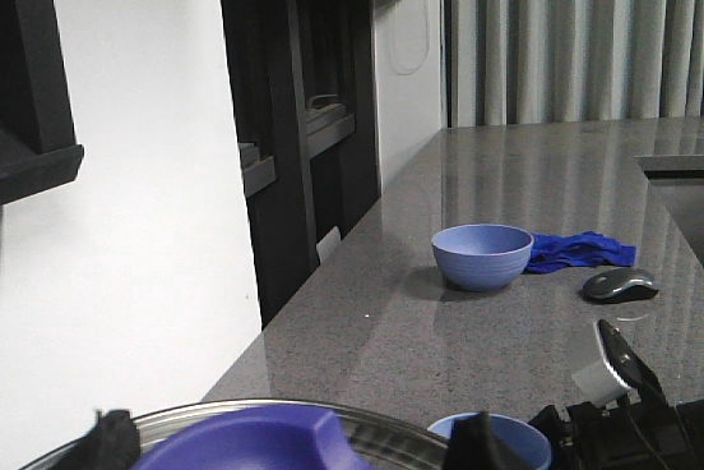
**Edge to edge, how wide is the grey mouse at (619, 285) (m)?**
0.047 metres

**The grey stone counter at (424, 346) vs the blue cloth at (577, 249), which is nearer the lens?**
The grey stone counter

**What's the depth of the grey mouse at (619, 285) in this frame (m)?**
0.847 metres

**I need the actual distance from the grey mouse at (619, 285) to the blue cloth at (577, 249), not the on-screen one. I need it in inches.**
6.1 inches

